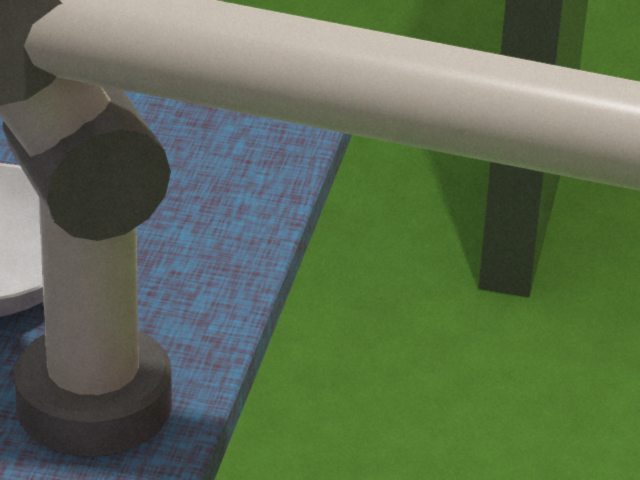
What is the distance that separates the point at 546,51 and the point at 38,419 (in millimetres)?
1574

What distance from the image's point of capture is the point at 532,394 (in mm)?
2882

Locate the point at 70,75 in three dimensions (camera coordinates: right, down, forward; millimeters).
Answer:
(-132, -87, 1189)

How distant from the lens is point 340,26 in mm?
1179

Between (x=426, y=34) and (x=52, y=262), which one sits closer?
(x=52, y=262)

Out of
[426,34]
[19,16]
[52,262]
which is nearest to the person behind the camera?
[19,16]

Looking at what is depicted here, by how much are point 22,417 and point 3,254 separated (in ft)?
0.58

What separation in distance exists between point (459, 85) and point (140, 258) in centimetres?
42.1

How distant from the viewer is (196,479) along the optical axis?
134.5 centimetres

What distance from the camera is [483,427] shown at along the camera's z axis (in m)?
2.83

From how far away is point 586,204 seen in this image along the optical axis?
10.596 ft

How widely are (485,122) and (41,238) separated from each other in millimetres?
295

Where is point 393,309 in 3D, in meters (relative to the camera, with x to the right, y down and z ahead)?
(0.099, 0.093, 3.016)

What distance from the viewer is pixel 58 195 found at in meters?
1.24

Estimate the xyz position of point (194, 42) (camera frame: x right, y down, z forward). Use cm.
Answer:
(-6.5, -10.3, 116.6)

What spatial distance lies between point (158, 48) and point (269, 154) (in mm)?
465

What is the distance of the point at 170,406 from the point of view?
4.543 feet

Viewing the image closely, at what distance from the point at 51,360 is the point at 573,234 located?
1.89 m

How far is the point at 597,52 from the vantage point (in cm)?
357.2

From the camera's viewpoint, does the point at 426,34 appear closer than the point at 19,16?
No

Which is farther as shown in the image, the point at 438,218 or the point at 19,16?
the point at 438,218

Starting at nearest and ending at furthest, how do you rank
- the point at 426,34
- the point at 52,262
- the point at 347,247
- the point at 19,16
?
the point at 19,16 < the point at 52,262 < the point at 347,247 < the point at 426,34

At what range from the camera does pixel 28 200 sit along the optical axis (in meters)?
1.53
